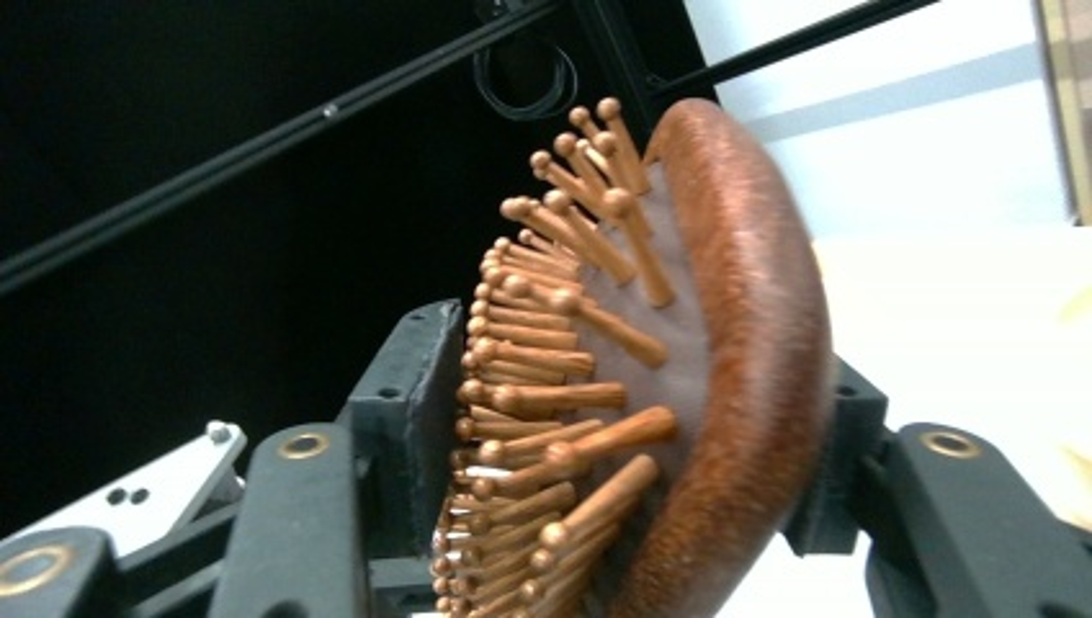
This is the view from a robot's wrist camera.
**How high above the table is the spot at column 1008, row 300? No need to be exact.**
roughly 0 centimeters

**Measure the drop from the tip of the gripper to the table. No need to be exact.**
roughly 19 centimeters

